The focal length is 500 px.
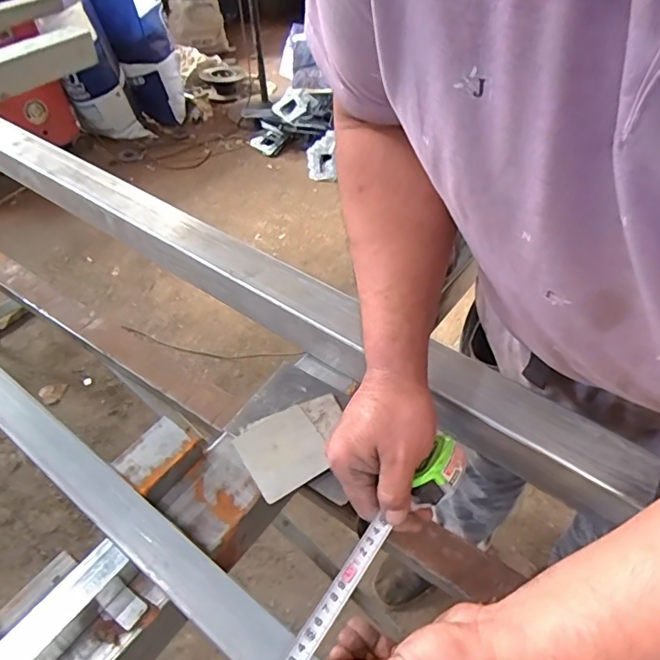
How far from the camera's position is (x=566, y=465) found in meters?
0.441

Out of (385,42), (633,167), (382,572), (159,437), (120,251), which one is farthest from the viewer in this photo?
(120,251)

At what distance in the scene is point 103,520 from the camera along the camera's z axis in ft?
1.374

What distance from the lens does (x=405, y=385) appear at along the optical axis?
0.396 metres

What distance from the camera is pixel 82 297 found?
1663 millimetres

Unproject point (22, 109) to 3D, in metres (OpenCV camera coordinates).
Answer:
(-1.156, -0.827, 1.873)

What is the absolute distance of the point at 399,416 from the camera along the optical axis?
0.387m

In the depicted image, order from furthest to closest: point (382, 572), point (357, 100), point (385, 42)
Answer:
point (382, 572), point (357, 100), point (385, 42)

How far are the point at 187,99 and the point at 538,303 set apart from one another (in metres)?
2.527

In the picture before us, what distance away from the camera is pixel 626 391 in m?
0.390

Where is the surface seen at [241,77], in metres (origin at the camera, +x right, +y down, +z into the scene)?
(-0.447, -1.272, 2.552)

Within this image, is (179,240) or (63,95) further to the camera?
(63,95)

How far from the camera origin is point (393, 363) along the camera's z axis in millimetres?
400

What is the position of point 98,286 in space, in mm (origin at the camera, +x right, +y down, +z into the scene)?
(-793, -147, 1703)

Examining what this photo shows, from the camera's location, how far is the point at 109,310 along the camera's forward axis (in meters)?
1.622

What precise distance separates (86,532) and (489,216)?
3.904ft

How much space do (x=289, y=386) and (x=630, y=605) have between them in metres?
0.353

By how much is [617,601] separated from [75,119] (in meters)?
2.541

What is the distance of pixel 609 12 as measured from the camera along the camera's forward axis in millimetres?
214

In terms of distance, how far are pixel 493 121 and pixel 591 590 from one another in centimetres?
28.1

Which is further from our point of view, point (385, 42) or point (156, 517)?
point (156, 517)

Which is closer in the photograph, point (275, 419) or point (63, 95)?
point (275, 419)

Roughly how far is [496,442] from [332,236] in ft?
4.795
